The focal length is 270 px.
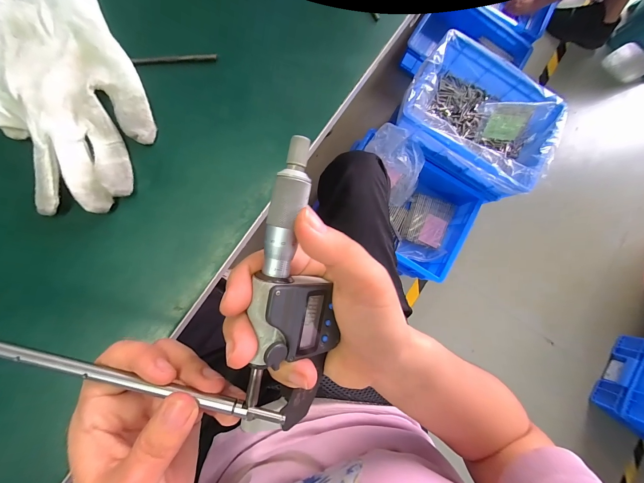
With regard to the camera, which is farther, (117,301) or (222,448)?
(222,448)

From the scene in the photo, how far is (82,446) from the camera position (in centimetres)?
13.9

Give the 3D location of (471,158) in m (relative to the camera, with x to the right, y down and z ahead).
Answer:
(0.386, -0.216, 0.709)

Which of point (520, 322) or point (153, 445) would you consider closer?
point (153, 445)

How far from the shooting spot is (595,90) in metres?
1.082

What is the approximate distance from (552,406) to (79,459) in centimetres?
148.7

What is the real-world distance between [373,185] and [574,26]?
3.751 ft

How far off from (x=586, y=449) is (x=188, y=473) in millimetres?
1437

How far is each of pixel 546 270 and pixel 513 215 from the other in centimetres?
28.2

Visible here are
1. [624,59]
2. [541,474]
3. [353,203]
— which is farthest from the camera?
[624,59]

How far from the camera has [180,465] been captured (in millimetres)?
170

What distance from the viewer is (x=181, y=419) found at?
136 mm

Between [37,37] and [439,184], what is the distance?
870 mm

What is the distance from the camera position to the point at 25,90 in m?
0.197

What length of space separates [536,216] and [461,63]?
85.7 cm

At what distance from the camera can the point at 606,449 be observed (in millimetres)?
962

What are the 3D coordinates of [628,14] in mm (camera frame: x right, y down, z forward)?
(1074, -795, 959)

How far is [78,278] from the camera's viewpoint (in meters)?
0.211

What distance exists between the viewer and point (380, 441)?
26.6cm

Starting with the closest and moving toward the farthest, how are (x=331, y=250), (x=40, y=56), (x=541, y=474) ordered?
(x=331, y=250), (x=541, y=474), (x=40, y=56)

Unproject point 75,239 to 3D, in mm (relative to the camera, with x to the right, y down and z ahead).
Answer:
(-188, -2, 209)

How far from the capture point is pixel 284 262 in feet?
0.448

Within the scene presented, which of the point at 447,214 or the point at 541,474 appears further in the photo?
the point at 447,214
